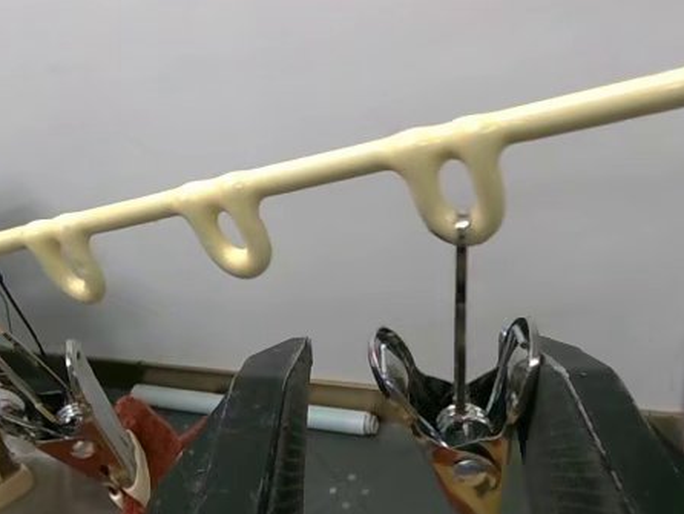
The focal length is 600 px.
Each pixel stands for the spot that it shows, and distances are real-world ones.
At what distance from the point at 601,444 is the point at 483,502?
4.9cm

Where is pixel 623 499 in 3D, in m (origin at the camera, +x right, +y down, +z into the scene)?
(0.030, 0.025, 0.060)

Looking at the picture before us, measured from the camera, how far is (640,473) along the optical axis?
63 mm

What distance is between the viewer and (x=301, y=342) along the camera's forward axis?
0.316 feet

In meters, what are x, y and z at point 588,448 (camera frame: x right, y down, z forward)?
(0.029, 0.023, 0.069)

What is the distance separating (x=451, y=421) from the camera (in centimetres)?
9.7

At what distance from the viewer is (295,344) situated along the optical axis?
9.6cm

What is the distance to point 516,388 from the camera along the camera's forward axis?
91 mm

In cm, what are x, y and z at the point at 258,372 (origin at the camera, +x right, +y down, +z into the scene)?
(-1.2, 1.6, 8.4)

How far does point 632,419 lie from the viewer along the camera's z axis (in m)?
0.071

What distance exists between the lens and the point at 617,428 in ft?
0.227

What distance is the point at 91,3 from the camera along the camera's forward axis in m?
0.874

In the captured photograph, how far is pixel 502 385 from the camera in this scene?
0.095 metres
